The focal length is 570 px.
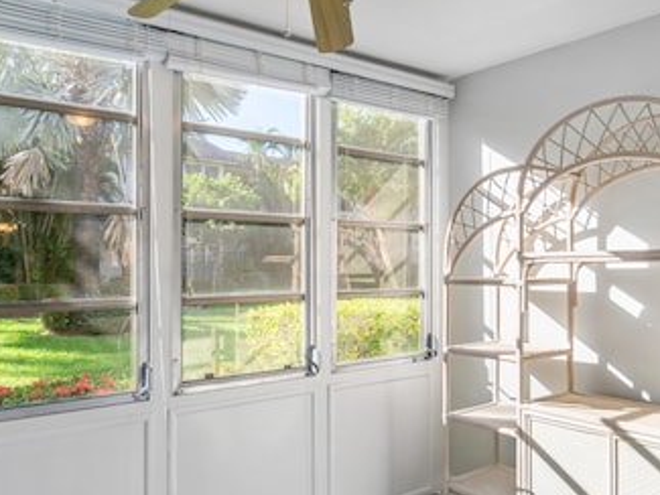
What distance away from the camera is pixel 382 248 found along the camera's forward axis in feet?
11.3

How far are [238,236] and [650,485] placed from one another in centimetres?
198

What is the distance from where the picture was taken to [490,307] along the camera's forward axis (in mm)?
3519

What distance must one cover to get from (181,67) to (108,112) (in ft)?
1.27

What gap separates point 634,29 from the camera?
2965 mm

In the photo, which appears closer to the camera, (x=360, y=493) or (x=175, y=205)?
(x=175, y=205)

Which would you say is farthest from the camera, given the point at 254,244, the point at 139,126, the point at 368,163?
the point at 368,163

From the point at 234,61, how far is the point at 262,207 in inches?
28.1

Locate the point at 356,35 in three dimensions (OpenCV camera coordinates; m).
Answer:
(0.11, -1.05, 2.89)

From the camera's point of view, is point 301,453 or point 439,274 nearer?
point 301,453

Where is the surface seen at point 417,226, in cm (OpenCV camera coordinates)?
(51, -13, 363)

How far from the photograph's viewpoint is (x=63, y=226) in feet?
7.20

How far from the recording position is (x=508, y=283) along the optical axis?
9.29 ft

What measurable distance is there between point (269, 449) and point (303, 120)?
171cm

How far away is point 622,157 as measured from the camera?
8.02 feet

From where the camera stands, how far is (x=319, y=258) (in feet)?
9.97

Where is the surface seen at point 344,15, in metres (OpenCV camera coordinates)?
(0.03, -0.69, 1.73)

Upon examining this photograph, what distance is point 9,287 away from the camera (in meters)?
2.05

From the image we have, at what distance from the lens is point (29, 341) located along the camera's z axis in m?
2.10

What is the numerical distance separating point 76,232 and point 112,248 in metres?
0.17

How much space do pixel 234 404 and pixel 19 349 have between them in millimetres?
1024

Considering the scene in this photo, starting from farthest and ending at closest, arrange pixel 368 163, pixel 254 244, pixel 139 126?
pixel 368 163 → pixel 254 244 → pixel 139 126
